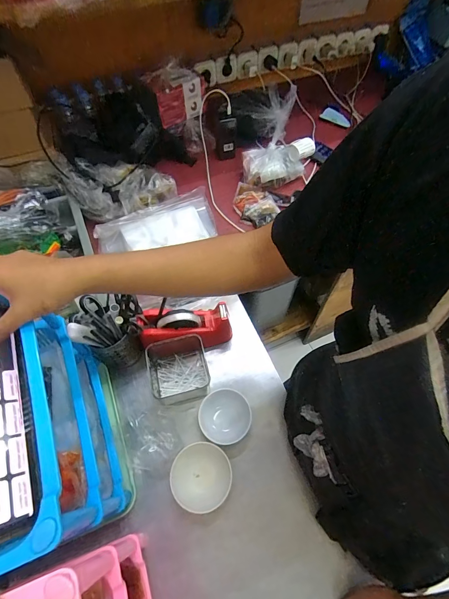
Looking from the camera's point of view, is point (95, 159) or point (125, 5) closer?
point (125, 5)

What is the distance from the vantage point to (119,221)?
798 mm

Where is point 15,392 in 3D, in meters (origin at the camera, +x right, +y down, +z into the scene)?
(-0.240, 0.107, 0.356)

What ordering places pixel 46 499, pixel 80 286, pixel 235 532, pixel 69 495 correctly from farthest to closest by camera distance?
pixel 235 532 > pixel 69 495 > pixel 80 286 > pixel 46 499

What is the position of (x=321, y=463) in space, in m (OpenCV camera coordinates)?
(0.134, 0.228, 0.431)

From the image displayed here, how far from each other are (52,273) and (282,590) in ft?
1.970

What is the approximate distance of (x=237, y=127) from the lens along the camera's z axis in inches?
37.24

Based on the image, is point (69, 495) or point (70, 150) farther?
point (70, 150)

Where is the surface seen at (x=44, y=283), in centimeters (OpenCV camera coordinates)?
(-20.4, -1.8, 35.2)

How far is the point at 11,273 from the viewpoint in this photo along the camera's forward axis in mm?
351

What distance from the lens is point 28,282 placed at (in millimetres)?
351

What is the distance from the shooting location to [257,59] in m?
1.091

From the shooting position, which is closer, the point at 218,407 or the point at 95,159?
the point at 218,407

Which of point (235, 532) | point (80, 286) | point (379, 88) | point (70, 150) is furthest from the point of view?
point (379, 88)

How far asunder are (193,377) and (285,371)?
88.5 centimetres

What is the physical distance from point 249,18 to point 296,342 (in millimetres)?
1232

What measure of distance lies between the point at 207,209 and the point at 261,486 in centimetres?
68.2

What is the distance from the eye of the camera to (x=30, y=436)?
1.128 ft

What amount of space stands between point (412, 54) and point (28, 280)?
5.287 feet

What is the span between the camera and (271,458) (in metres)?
0.605

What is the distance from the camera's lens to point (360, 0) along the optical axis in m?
1.118

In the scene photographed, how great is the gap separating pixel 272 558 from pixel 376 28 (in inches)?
66.17

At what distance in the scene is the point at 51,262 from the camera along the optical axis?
363 mm
